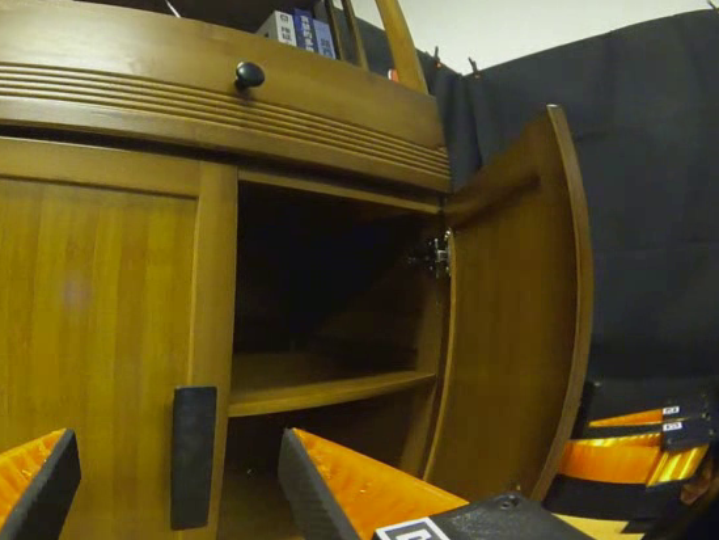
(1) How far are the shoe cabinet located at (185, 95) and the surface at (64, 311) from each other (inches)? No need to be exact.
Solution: 9 in
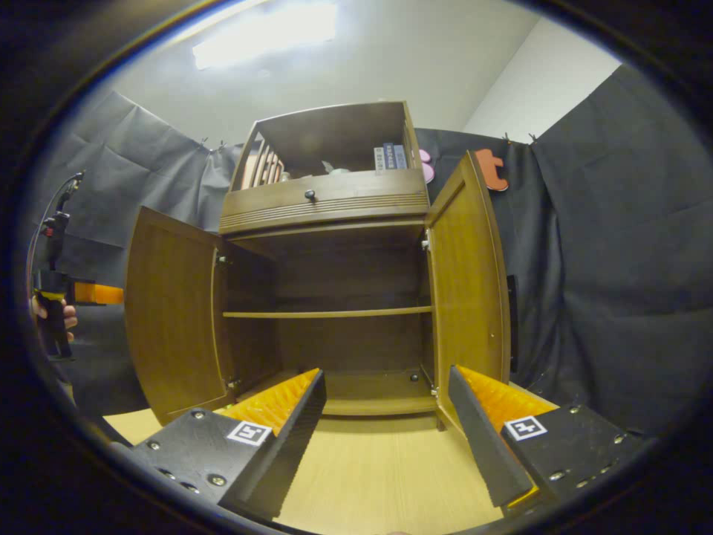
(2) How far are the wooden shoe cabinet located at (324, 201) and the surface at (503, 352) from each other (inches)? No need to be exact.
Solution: 21 in
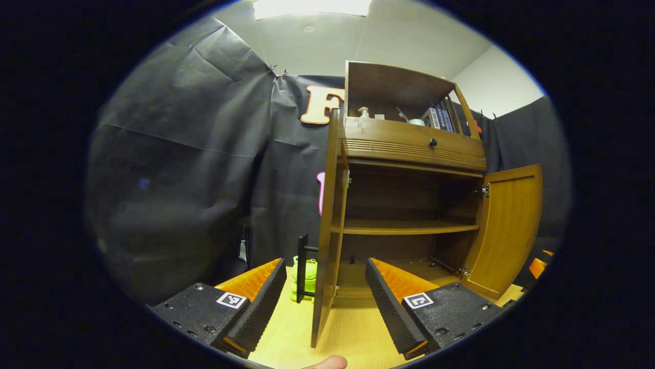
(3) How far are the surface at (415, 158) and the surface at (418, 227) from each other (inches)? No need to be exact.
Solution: 10 in
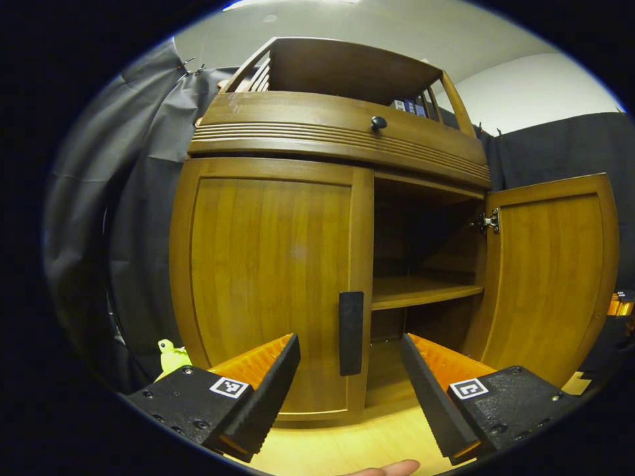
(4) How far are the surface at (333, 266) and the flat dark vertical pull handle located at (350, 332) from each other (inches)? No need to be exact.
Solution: 4 in
